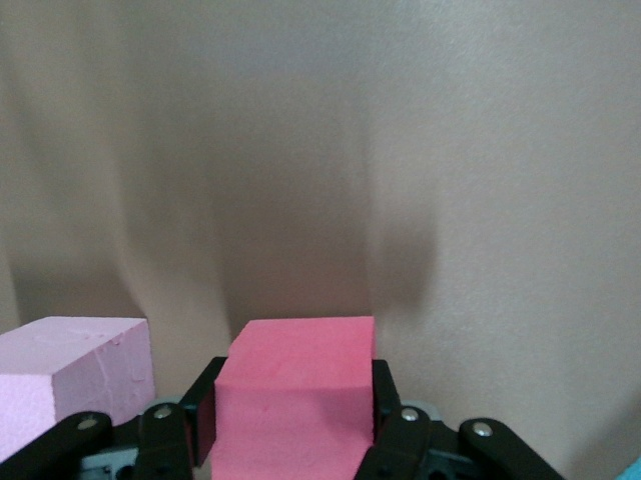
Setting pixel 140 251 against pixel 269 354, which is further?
pixel 140 251

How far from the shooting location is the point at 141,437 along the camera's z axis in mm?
101

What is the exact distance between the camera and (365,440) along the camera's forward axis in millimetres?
123

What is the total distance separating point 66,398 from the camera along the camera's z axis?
0.480 feet

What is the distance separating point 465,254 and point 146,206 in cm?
15.2

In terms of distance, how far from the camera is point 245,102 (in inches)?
6.86

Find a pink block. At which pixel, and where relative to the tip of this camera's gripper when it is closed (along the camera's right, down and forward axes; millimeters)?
(70, 370), offset (-87, -14, -16)

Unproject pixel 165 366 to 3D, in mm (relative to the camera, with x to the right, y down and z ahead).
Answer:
(-82, 64, 201)

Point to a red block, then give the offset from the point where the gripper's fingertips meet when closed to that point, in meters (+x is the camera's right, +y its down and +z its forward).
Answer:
[295, 400], offset (0.002, -0.013, -0.041)

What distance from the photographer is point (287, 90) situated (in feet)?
0.561

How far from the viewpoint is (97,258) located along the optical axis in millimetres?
197

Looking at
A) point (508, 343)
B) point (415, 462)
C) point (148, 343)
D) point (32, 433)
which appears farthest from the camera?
point (148, 343)

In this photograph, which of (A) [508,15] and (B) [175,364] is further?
(B) [175,364]

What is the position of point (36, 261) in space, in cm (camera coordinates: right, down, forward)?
(-15.1, 0.9, 20.2)

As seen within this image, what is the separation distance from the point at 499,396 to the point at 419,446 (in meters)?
0.103

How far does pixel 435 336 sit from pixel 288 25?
0.153 meters

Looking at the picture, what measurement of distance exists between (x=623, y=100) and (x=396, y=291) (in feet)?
0.393

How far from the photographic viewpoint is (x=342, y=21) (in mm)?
163

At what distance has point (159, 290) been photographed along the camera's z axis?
0.195m
